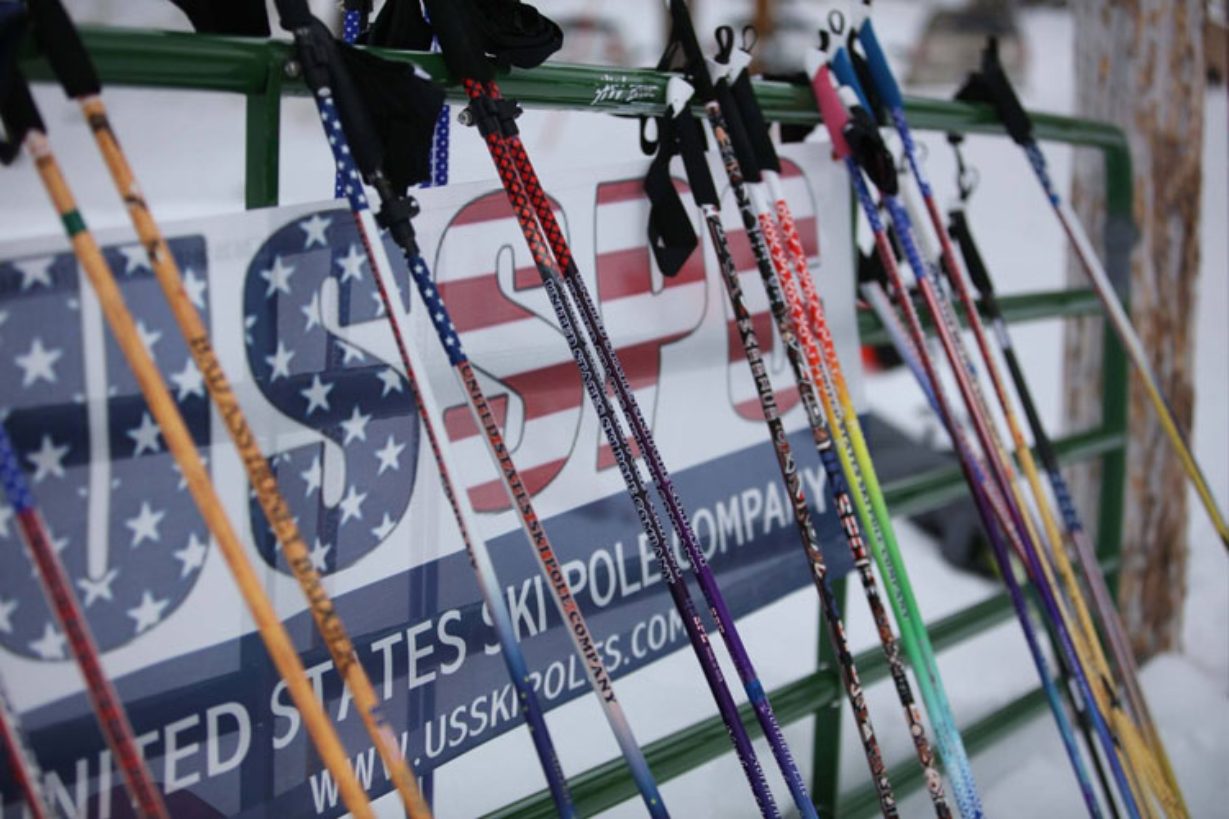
At what distance from the camera does the rubber grip located at column 756, row 123 appear?
[1] 2.32 metres
[2] 5.62 metres
[3] 3.61 metres
[4] 1.49 metres
Answer:
[4] 1.49 metres
For the log: distance between the striped pole shaft located at column 808, row 393 and pixel column 266, row 276?
[1] 0.36 metres
[2] 0.61 metres
[3] 0.21 metres
Answer:
[2] 0.61 metres
What is the depth value of the ski pole grip located at column 738, row 133?
[1] 4.70 metres
[2] 1.47 metres
[3] 0.83 metres
[4] 2.63 metres
Answer:
[2] 1.47 metres
